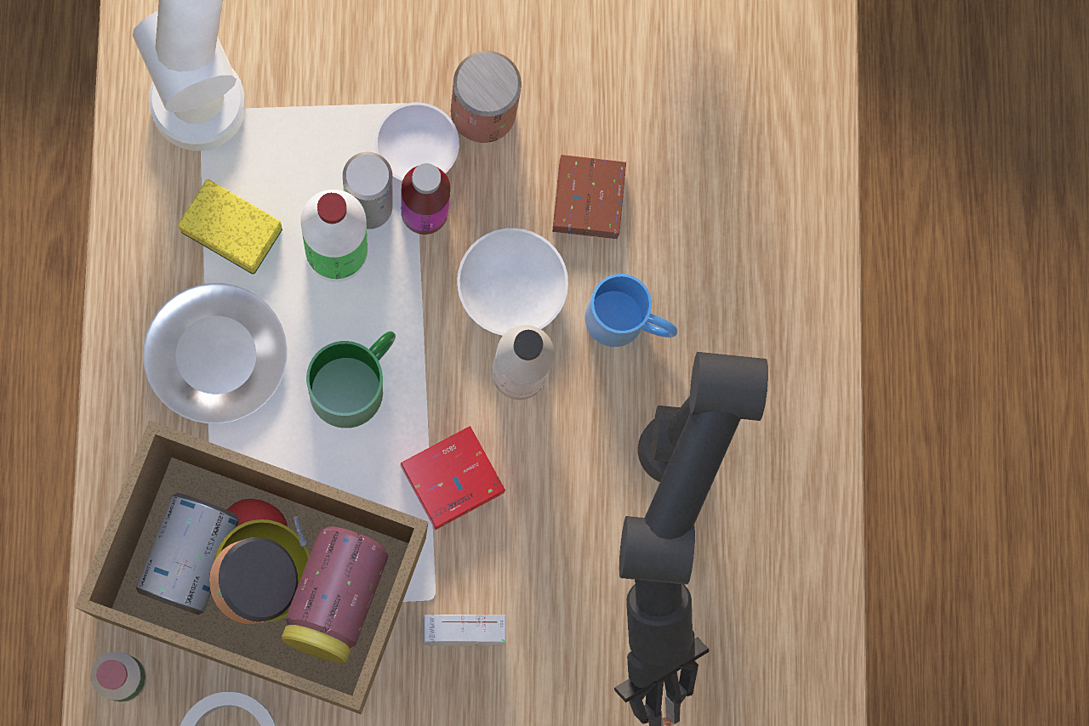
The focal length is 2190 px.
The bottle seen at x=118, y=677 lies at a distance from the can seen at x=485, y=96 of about 0.72 m.
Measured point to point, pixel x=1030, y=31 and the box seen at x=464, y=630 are 1.43 m apart.
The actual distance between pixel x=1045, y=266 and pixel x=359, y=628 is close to 1.37 m.
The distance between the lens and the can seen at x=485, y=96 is 2.36 m.
